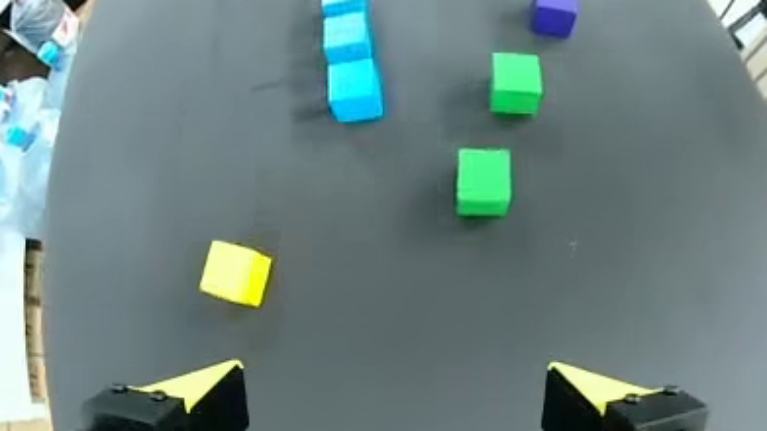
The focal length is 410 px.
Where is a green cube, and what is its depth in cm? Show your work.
Location: (485, 181)
Edges: (458, 183), (511, 183)
Span in pixels = 511 − 458 = 53 px
Physical span ≈ 3.0 cm
Depth = focal length × physical span ÷ span in pixels = 410 × 3.0 ÷ 53 = 23.2 cm
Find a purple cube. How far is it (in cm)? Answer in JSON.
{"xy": [556, 4], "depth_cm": 25.2}
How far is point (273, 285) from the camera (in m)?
0.257
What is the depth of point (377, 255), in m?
0.253
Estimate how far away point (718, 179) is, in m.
0.234
